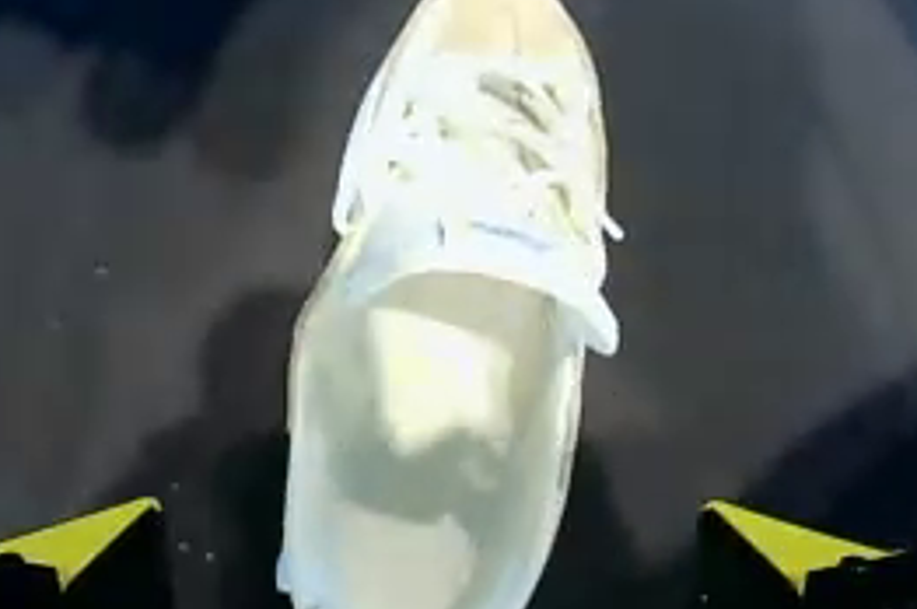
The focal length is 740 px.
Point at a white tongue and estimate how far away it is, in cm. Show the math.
Location: (502, 250)
Edge pixels: (362, 246), (605, 298)
Size in the image = sqrt((605 - 362)^2 + (298 - 246)^2) = 249 px
True size ≈ 5.8 cm
Depth = focal length * true size / size in the image = 740 * 5.8 / 249 = 17.2 cm
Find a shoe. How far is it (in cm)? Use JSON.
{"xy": [432, 253], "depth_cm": 16.0}
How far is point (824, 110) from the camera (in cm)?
35.4
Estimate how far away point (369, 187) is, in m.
0.218
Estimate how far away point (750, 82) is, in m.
0.353
